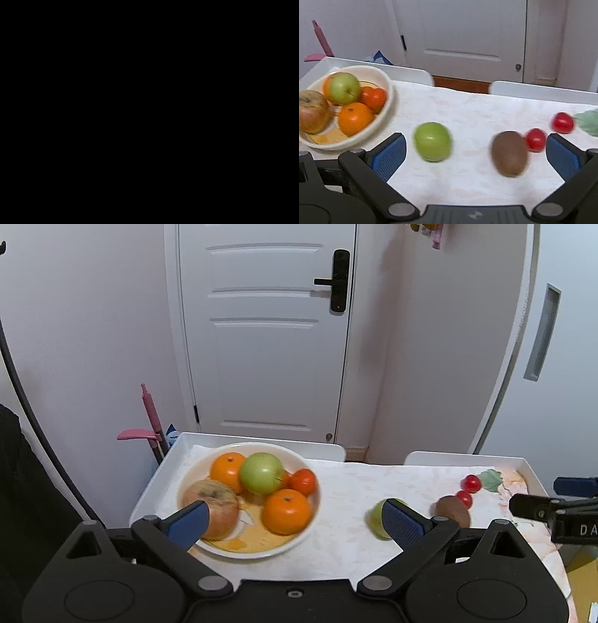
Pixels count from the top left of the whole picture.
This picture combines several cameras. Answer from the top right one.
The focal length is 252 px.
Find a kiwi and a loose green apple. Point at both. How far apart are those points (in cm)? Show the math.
Kiwi: at (510, 154), depth ~ 30.2 cm
Loose green apple: at (433, 142), depth ~ 31.2 cm
Gap across the image ~ 9.7 cm
Depth gap = 31.2 - 30.2 = 1.0 cm
Distance = sqrt(gap across the image**2 + depth gap**2) = sqrt(9.7**2 + 1.0**2) = 9.8 cm
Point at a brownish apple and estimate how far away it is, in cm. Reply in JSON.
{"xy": [311, 111], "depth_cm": 33.7}
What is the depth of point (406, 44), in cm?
159.3
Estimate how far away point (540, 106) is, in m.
0.40
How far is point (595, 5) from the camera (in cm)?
45.4
